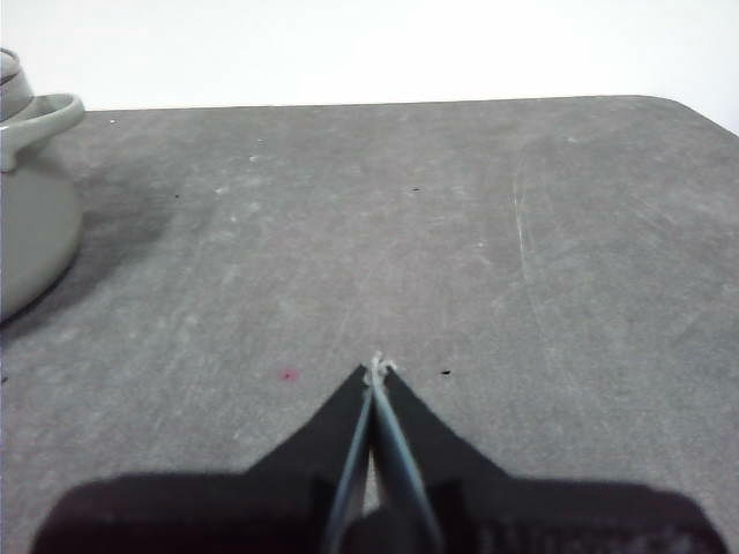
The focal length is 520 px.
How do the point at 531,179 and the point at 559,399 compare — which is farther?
the point at 531,179

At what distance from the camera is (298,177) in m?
0.527

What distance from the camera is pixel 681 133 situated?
0.612 metres

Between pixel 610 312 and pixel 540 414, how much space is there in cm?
10.6

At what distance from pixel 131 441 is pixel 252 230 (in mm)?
214

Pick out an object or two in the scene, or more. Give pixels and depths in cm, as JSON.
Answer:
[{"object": "pot handle", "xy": [40, 126], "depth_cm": 29.7}]

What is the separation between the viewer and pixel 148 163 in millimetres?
559

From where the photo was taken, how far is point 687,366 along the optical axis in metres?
0.296

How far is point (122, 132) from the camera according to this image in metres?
0.645

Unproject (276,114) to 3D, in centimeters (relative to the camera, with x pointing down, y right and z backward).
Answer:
(-21.6, -13.7, -70.0)

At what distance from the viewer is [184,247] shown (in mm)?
414

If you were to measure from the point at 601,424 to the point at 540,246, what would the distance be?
174 millimetres

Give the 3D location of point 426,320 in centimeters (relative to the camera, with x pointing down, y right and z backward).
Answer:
(2.9, 3.1, -33.4)

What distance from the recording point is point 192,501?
0.053 meters

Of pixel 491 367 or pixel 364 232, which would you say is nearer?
pixel 491 367

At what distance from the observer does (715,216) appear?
0.441m

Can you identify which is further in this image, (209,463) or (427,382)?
(427,382)

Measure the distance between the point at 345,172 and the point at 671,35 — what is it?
48.1 cm
